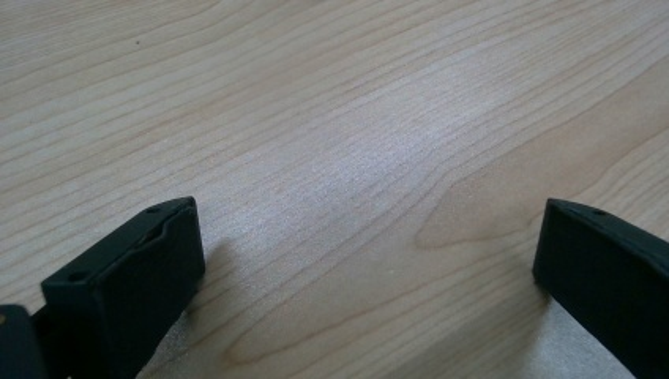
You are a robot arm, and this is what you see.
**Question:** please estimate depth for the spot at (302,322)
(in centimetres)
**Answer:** Approximately 9.0 cm.

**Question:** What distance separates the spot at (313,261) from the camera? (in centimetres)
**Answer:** Approximately 9.7 cm.

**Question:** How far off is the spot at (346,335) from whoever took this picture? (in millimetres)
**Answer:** Approximately 89 mm.

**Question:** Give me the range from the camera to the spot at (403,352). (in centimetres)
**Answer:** Approximately 8.7 cm.

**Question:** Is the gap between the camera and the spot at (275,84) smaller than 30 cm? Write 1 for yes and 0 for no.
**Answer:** 1

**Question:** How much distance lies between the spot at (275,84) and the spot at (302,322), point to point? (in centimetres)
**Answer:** Approximately 8.3 cm.

